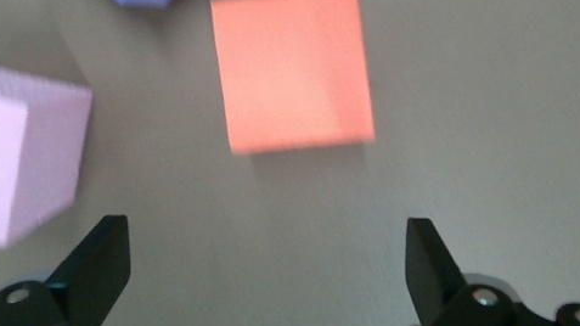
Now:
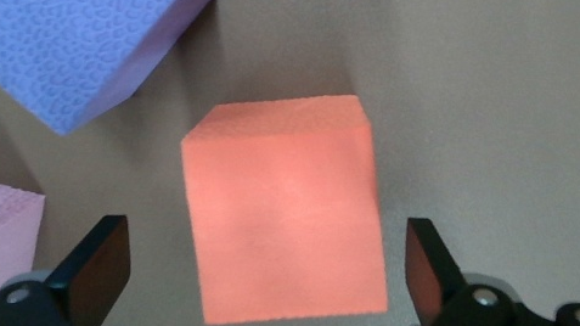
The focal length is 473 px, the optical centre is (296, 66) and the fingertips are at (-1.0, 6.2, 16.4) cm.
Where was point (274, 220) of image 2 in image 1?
[285, 63]
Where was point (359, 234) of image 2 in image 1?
[351, 73]
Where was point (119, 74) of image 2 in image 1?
out of view
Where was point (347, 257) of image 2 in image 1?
[342, 92]
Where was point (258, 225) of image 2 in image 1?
[272, 67]
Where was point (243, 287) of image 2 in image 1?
[260, 118]
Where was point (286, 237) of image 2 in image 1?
[294, 77]
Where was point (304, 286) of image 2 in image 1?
[308, 118]
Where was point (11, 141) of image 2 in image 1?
[65, 45]
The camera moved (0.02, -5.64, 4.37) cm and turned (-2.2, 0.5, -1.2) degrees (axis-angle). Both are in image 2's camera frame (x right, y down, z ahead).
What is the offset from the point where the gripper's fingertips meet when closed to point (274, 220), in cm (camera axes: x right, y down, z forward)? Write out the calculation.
Match in image 1: (285, 63)
Lens distortion: small
With the camera's turn undone = (285, 63) rotated by (2.2, -0.5, 1.2) degrees = (281, 45)
Disparity in y = 45 - 220 = -175 px
Pixels from centre = 45 - 66 = -21 px
Depth = (focal length * move down - pixels from centre * move ahead) / disparity = (473 * (-5.64) - (-21) * 4.37) / (-175) = (-2667.72 - (-91.77)) / (-175) = -2575.95 / (-175) = 14.7 cm
Right of the camera = (x - centre x) * depth / focal length = (274 - 296) * 14.7 / 473 = -0.7 cm
Down from the camera = (y - centre y) * depth / focal length = (220 - 66) * 14.7 / 473 = 4.8 cm
Offset = (right, down, depth) - fingertips = (-0.7, 4.8, 14.7) - (-1.0, 6.2, 16.4) = (0.3, -1.4, -1.7) cm
Is that point where the fingertips would close? maybe
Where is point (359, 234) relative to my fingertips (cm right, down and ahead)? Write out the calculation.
Match in image 1: (351, 73)
Lens distortion: small
With the camera's turn undone = (351, 73) rotated by (2.2, -0.5, 1.2) degrees = (347, 56)
Disparity in y = 56 - 234 = -178 px
Pixels from centre = 56 - 66 = -10 px
Depth = (focal length * move down - pixels from centre * move ahead) / disparity = (473 * (-5.64) - (-10) * 4.37) / (-178) = (-2667.72 - (-43.7)) / (-178) = -2624.02 / (-178) = 14.7 cm
Right of the camera = (x - centre x) * depth / focal length = (359 - 296) * 14.7 / 473 = 2.0 cm
Down from the camera = (y - centre y) * depth / focal length = (234 - 66) * 14.7 / 473 = 5.2 cm
Offset = (right, down, depth) - fingertips = (2.0, 5.2, 14.7) - (-1.0, 6.2, 16.4) = (3.0, -1.0, -1.7) cm
Is that point where the fingertips would close? maybe
